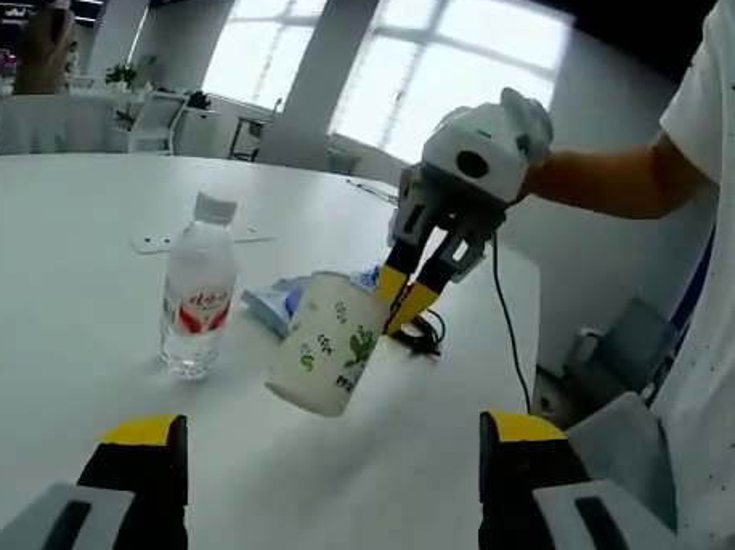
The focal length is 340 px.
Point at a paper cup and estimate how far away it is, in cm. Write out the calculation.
Position in the image: (336, 324)
Endpoints: (301, 405), (355, 284)
Apparent size = sqrt((355 - 301)^2 + (405 - 284)^2) = 133 px
True size ≈ 8.4 cm
Distance = focal length * true size / apparent size = 340 * 8.4 / 133 = 21.5 cm
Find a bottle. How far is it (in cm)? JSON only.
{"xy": [201, 263], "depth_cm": 24.2}
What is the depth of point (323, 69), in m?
2.902
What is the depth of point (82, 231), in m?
0.424
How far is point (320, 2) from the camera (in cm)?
285.7
